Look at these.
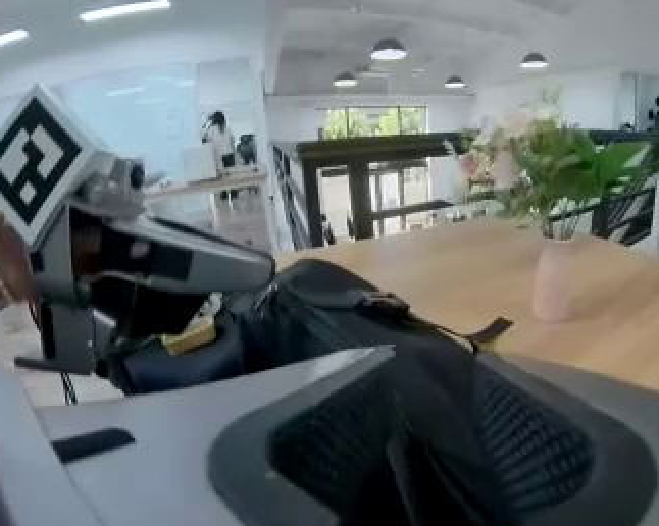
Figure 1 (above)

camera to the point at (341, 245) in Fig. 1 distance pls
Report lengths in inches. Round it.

Approx. 32 inches

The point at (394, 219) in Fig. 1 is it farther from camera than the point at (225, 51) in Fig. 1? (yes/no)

No

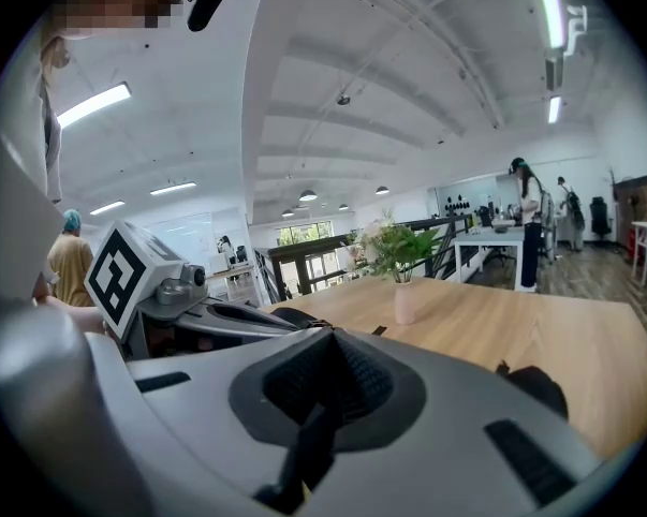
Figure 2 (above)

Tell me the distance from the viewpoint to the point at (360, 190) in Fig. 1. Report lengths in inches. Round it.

Approx. 36 inches

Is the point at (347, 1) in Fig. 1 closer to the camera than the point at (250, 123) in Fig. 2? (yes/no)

No

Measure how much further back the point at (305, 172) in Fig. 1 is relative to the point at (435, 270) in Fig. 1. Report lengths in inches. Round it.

Approx. 10 inches

